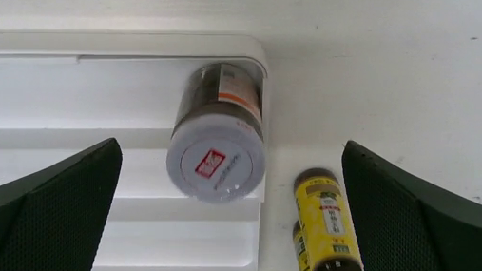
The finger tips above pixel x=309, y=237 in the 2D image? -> yes
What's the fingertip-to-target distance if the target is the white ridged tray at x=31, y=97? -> 0.235 m
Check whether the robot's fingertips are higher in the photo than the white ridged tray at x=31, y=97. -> no
